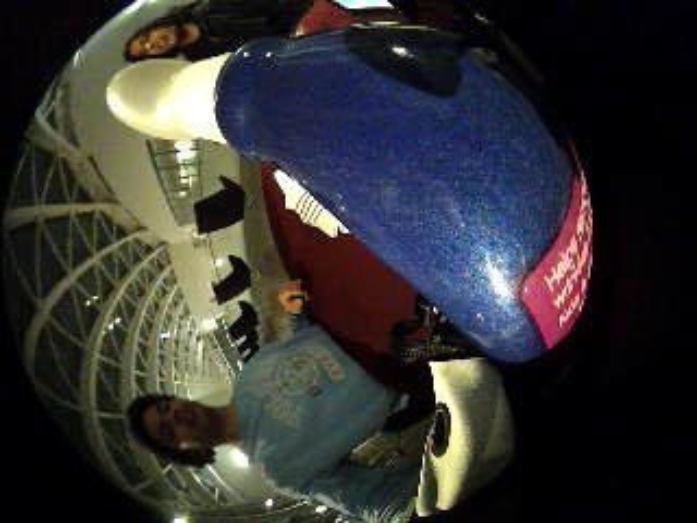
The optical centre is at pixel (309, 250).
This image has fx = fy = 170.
- pixel [336, 365] depth (from camera) (inches): 15
- pixel [327, 314] camera distance (inches): 16
- which farther pixel [334, 395] or pixel [295, 264]: pixel [295, 264]
- range to pixel [264, 402] (inches): 13
- sensor-to-pixel [362, 321] distance (inches): 12
- pixel [306, 214] distance from viewpoint (inches): 11
- pixel [362, 321] distance from pixel [336, 365] (inches): 6
